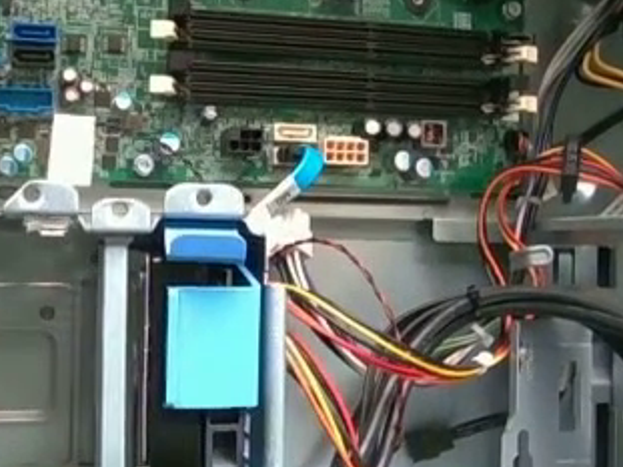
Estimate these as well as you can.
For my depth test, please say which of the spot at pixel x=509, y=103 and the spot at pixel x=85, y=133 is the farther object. Farther: the spot at pixel x=509, y=103
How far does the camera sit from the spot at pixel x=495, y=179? Its depth is about 33.0 centimeters.
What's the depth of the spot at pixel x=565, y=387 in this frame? It's roughly 31.1 centimeters from the lens.
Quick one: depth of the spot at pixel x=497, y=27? The spot at pixel x=497, y=27 sits about 35.0 centimeters away.
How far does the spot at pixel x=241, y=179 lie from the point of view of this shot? Looks like 31.6 centimeters.
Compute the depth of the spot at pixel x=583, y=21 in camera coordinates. I'd estimate 35.5 centimeters.
